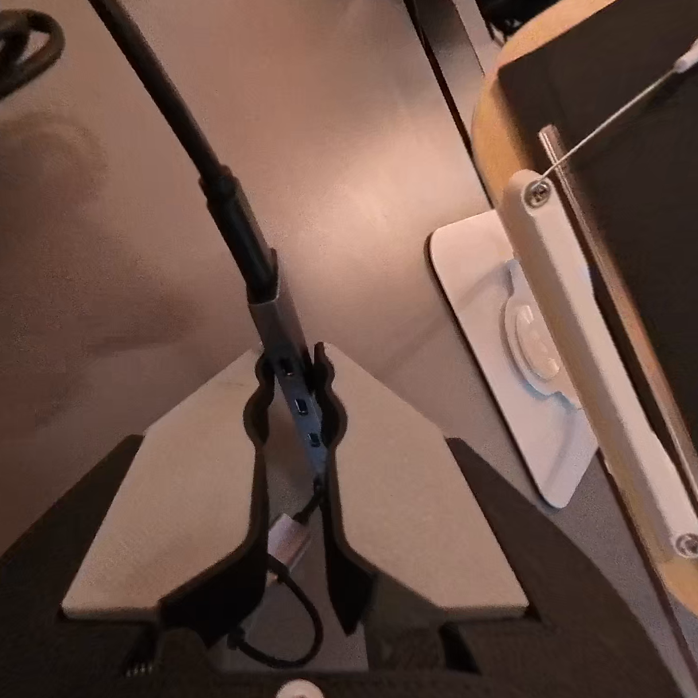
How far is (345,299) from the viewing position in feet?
0.867

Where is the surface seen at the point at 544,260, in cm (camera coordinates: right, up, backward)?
(9.2, 4.1, -24.3)

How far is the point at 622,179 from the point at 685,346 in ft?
0.285

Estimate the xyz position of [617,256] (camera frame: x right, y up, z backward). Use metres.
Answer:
(0.130, 0.043, -0.251)

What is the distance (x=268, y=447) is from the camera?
0.648 ft

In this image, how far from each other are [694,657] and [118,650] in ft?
1.914

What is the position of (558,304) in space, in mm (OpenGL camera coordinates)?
(102, 20, -248)

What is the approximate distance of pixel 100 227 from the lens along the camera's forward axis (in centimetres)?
17.6

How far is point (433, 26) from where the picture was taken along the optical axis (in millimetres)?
472

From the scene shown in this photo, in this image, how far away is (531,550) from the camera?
0.073m

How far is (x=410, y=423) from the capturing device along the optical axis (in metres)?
0.101

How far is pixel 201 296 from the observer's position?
0.198 m

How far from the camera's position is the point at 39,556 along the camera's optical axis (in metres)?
0.062

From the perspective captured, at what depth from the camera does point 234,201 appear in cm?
9.7
